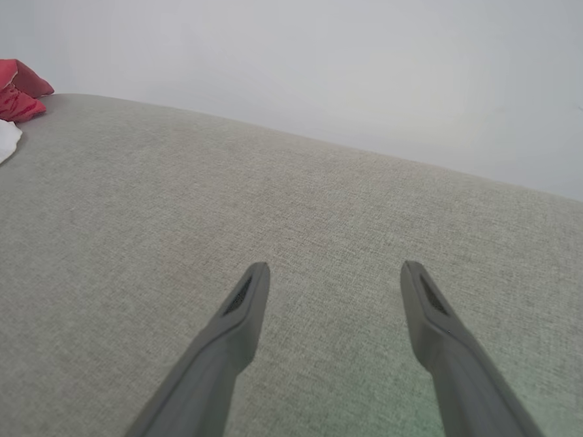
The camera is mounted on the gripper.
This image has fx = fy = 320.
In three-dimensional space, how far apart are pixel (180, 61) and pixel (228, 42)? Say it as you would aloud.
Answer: Eleven centimetres.
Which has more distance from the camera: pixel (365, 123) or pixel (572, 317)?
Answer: Pixel (365, 123).
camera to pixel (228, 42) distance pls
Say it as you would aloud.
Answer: Forty-six centimetres.
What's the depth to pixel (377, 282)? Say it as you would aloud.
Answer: Seventeen centimetres.
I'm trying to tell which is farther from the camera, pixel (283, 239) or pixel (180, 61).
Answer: Pixel (180, 61).
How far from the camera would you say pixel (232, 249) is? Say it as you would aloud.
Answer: Twenty centimetres.
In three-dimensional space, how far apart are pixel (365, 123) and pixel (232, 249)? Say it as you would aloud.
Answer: Thirty-one centimetres.
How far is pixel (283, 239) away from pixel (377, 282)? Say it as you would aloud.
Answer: Six centimetres.
